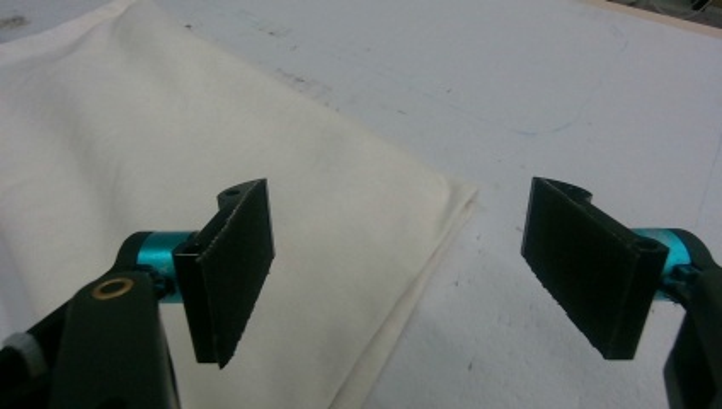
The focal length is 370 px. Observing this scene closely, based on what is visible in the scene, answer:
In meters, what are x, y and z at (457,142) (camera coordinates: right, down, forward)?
(0.056, -0.036, 0.214)

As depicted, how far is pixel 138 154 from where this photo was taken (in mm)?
206

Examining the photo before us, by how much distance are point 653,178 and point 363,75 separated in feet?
0.60

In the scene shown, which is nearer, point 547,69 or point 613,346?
point 613,346

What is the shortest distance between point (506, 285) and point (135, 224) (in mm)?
172

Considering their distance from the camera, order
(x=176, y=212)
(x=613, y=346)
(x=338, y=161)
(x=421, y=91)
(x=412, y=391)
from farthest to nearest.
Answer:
(x=421, y=91)
(x=338, y=161)
(x=176, y=212)
(x=412, y=391)
(x=613, y=346)

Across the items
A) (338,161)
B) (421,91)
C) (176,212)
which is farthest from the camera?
(421,91)

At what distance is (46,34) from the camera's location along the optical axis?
1.004 ft

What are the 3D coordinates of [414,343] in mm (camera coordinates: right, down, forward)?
(21, 54, 144)

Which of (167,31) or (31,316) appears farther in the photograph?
(167,31)

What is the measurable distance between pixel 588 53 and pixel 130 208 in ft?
1.04

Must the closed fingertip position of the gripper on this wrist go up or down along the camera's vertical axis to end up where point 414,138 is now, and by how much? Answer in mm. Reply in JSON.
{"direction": "up", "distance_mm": 44}

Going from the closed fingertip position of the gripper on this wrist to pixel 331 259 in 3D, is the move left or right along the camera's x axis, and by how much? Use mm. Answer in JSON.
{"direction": "left", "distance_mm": 22}

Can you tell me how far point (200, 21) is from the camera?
31.6 centimetres

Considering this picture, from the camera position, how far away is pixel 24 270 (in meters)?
0.16

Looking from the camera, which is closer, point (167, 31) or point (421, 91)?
point (421, 91)

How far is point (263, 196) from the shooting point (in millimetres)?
101

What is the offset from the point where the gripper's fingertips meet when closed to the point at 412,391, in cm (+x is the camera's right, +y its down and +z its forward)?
(1.0, 6.1, 2.0)

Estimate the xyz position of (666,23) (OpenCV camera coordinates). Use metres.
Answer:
(0.249, -0.147, 0.300)

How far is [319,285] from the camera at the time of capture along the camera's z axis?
6.26 inches

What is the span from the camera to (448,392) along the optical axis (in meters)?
0.13

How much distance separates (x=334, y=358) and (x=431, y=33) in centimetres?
25.8

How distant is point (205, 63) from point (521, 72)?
0.23 metres

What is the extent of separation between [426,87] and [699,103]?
0.17 metres

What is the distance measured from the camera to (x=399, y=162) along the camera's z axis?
0.20m

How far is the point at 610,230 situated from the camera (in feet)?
0.24

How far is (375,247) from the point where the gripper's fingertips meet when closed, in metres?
0.06
